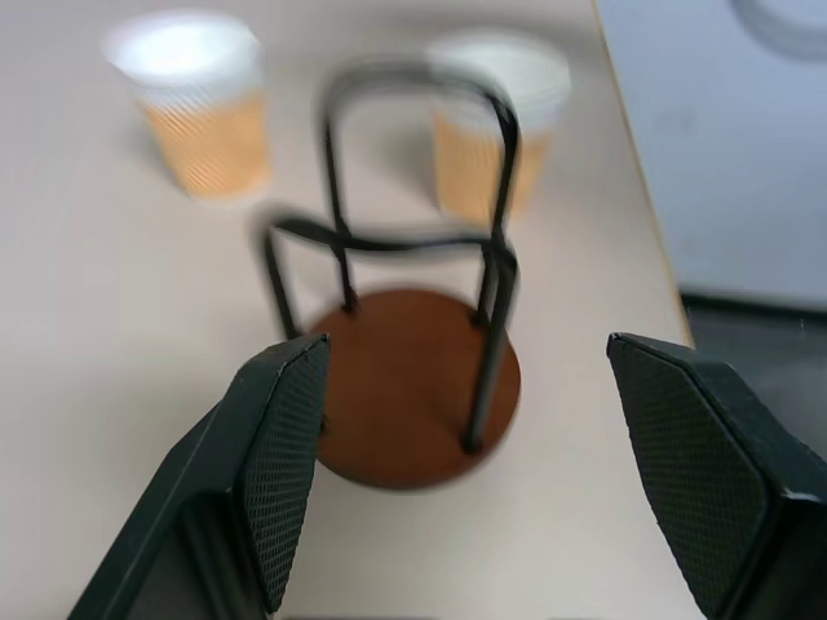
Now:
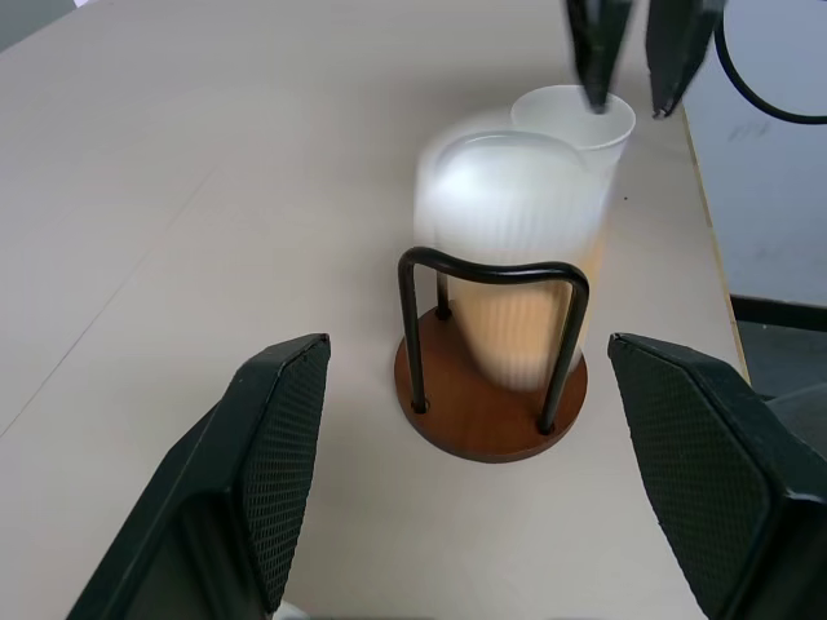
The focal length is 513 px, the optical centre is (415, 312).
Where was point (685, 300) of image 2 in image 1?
[626, 286]
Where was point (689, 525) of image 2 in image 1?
on the gripper
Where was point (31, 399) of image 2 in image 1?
out of view
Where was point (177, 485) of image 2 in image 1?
on the gripper
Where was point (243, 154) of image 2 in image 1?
[118, 129]
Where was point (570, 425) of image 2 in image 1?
[501, 439]
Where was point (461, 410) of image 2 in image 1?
[369, 428]
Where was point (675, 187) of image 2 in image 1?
[609, 164]
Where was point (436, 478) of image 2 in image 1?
[337, 517]
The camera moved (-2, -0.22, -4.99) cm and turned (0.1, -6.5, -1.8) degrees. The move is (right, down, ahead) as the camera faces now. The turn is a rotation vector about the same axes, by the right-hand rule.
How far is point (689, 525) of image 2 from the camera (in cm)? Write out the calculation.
Match in image 1: it moves with the camera, so can't triangulate
Depth ≈ 7.4 cm
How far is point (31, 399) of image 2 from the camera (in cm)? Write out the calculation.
Match in image 1: out of view, so can't triangulate
Depth ≈ 29.1 cm
